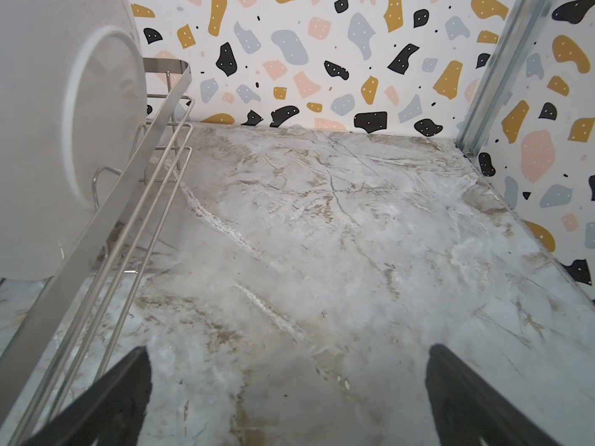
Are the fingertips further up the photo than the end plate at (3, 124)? no
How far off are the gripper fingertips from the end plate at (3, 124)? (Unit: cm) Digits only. 14.6
